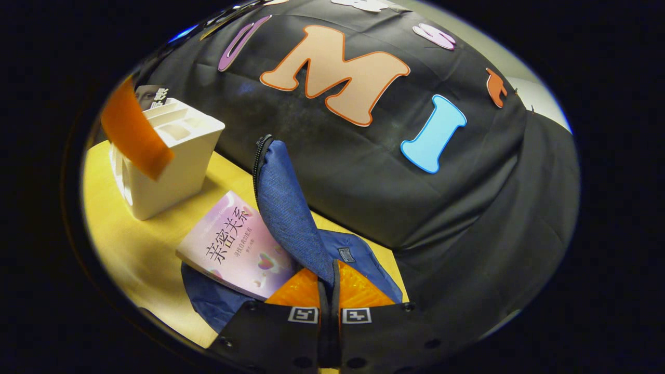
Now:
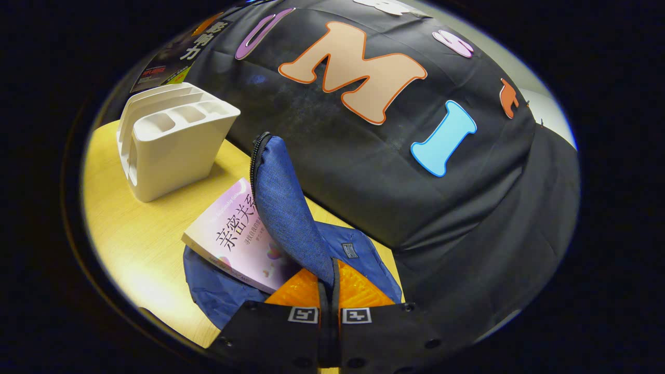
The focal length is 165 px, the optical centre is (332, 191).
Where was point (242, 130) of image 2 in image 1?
[230, 142]
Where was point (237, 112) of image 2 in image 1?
[221, 126]
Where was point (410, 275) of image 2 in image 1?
[413, 274]
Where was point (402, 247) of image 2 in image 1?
[403, 247]
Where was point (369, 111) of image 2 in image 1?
[354, 114]
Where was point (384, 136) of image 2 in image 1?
[373, 137]
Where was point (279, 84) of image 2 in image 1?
[263, 94]
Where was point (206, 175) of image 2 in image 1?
[198, 191]
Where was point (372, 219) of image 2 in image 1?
[369, 221]
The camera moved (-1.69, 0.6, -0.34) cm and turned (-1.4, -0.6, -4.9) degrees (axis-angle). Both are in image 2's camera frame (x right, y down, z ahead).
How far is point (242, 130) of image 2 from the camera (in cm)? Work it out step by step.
Match in image 1: (230, 142)
Lens distortion: too large to triangulate
Estimated depth ≈ 48.9 cm
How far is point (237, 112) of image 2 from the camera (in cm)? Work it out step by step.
Match in image 1: (221, 126)
Lens distortion: too large to triangulate
Estimated depth ≈ 27.6 cm
